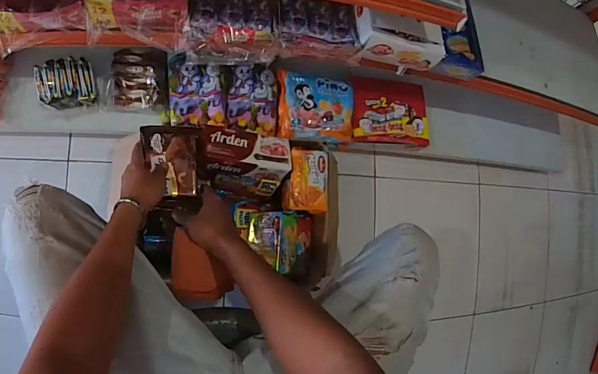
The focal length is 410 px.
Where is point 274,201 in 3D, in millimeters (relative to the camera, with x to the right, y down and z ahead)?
(-50, 31, 857)

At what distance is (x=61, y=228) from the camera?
458mm

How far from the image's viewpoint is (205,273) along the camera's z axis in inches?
23.89

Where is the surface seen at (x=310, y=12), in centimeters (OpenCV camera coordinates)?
(3.3, -28.4, 64.1)

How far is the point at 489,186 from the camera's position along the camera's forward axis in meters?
1.27

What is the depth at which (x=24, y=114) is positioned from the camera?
2.534 feet

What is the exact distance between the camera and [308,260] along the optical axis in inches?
32.13

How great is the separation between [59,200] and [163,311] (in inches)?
8.40

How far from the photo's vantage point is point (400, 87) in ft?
3.20

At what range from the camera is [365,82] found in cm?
94.5

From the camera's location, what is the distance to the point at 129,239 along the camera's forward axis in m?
0.48

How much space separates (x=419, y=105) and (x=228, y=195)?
0.53 m

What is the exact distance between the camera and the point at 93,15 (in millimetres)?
517

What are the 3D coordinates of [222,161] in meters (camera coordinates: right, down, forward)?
(-0.135, -0.044, 0.715)
